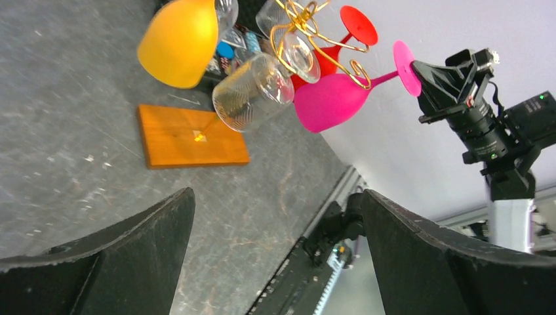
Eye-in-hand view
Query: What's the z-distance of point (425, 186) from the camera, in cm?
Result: 85.7cm
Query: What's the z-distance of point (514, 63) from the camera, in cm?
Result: 63.7cm
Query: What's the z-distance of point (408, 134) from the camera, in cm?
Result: 81.9cm
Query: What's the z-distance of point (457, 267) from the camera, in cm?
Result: 6.8cm
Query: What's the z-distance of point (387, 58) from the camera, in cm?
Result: 76.2cm
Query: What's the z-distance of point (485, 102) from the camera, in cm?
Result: 41.0cm
